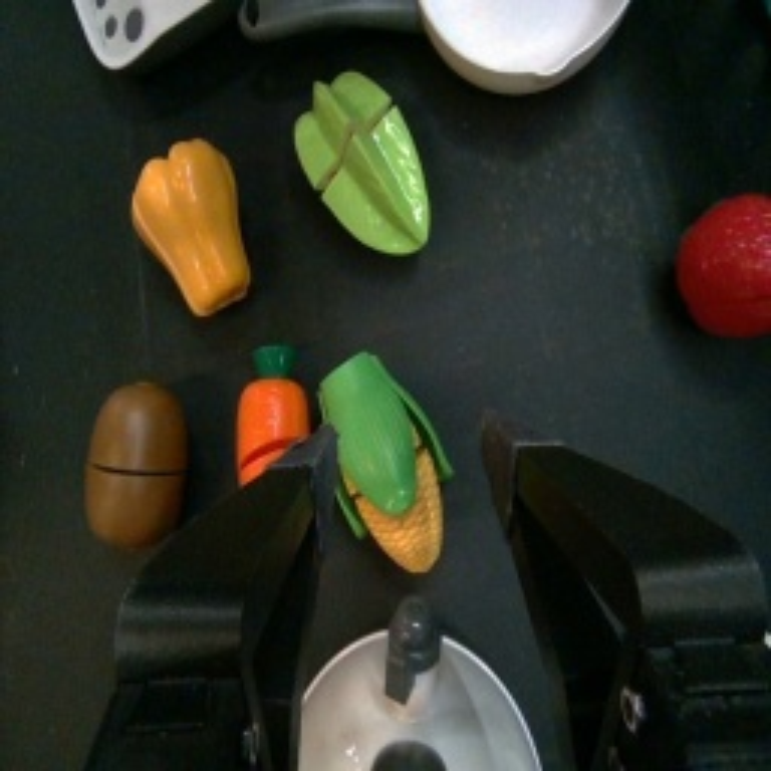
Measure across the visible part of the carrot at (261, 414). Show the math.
Physical size ≈ 3.2 cm
Edge pixels: (236, 414), (308, 414)
Size in the image = 308 - 236 = 72 px
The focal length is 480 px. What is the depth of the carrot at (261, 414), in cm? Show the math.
Distance from the camera = focal length · physical size / size in the image = 480 · 3.2 / 72 = 21.3 cm
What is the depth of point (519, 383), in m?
0.239
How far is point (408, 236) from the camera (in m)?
0.226
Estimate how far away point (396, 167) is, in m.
0.220
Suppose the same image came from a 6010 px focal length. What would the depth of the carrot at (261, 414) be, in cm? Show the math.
Distance from the camera = focal length · physical size / size in the image = 6010 · 3.2 / 72 = 267.1 cm
